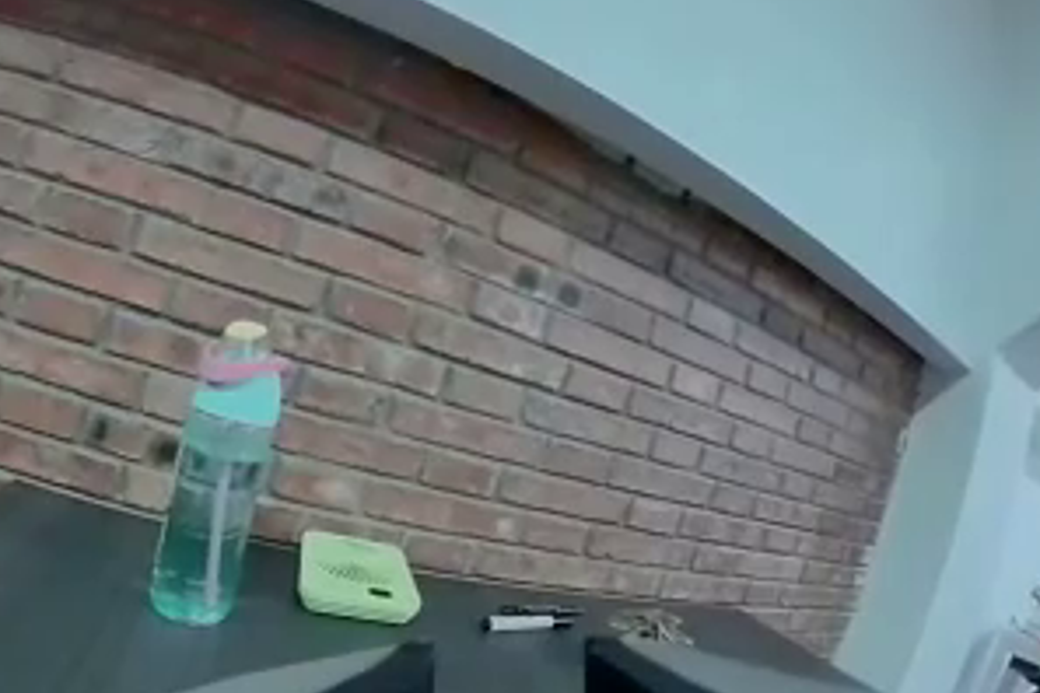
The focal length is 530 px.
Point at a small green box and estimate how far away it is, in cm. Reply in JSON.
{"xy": [348, 575], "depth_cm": 55.7}
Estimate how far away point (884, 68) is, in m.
0.861
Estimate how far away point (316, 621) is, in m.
0.494
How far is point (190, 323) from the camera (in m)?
0.574
